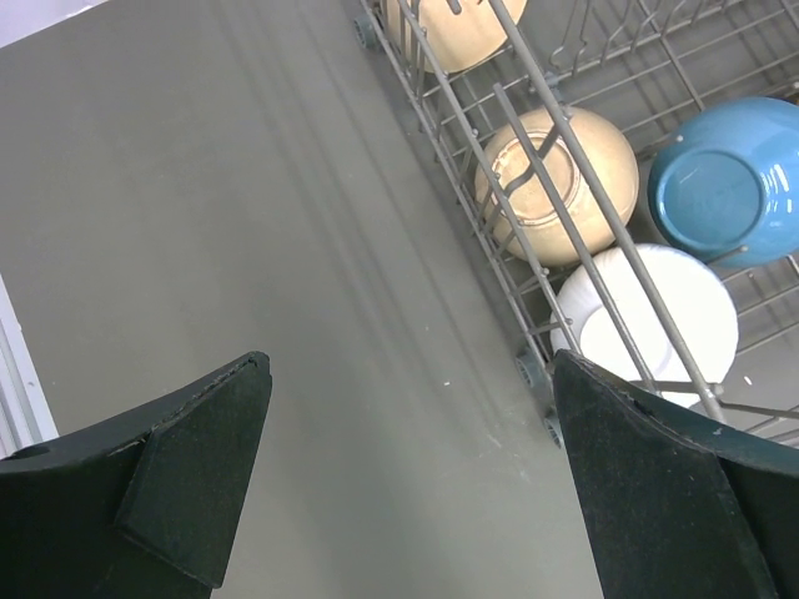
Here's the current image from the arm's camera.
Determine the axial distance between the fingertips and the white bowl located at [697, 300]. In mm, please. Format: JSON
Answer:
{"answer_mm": 107}
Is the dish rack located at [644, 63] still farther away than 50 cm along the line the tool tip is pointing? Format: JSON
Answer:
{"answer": false}
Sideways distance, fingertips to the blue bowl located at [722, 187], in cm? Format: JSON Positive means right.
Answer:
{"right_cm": 19.8}
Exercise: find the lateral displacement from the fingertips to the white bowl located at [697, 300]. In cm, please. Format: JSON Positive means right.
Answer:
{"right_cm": 17.3}
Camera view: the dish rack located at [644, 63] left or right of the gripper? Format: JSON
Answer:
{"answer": "right"}
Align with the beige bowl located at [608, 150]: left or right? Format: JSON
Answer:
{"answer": "right"}
